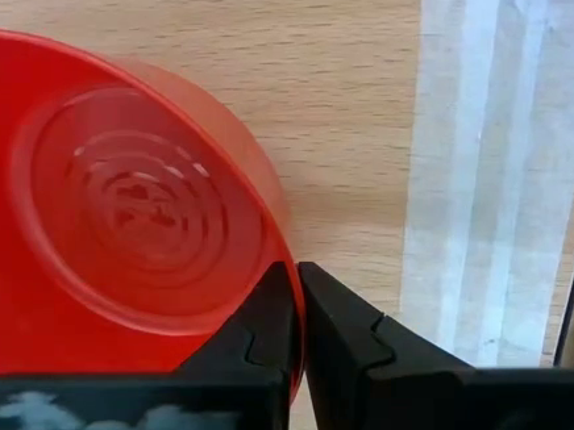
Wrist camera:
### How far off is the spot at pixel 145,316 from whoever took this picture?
0.143 meters

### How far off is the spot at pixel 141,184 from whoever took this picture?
0.126 meters

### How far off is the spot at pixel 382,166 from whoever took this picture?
0.125 meters

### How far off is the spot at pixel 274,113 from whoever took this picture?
0.124 meters

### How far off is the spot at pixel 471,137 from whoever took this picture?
0.118 meters

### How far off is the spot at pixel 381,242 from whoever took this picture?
0.134 meters

